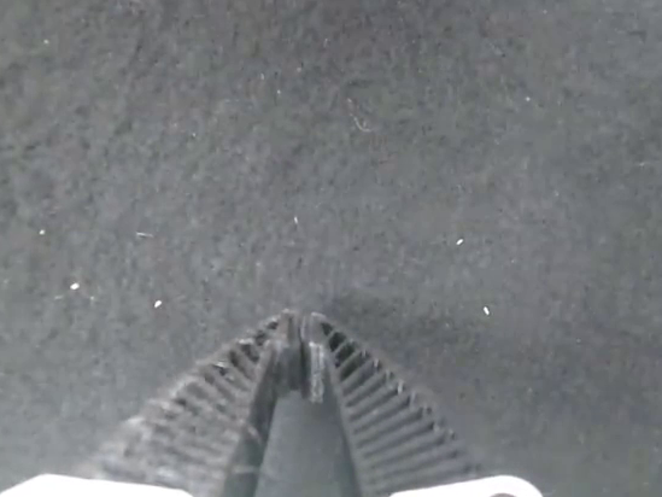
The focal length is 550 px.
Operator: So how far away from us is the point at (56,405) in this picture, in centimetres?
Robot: 14.4 centimetres
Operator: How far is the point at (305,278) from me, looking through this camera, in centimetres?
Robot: 14.5 centimetres
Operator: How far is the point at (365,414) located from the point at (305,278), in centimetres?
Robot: 5.5 centimetres
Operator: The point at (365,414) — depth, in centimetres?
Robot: 9.6 centimetres
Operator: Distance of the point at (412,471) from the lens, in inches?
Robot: 3.4 inches
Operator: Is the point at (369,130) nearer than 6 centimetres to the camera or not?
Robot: no
